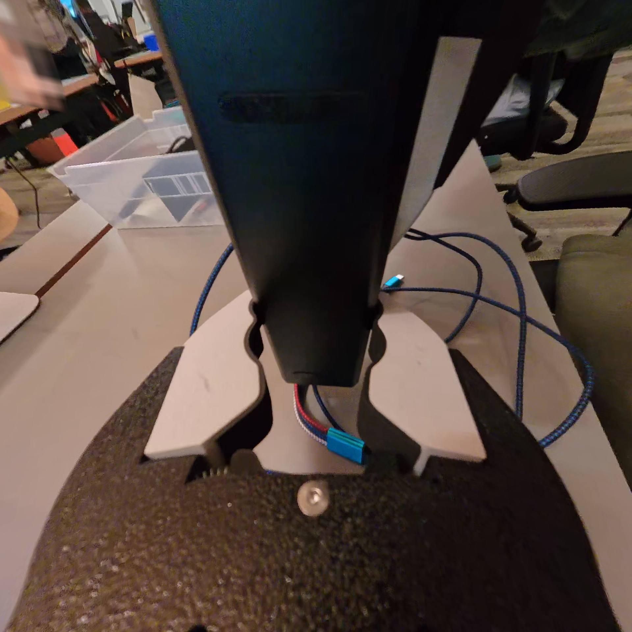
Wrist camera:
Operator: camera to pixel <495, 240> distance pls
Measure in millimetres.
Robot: 273 mm
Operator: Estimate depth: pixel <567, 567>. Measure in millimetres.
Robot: 44 mm
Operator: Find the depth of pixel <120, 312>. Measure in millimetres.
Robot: 311 mm
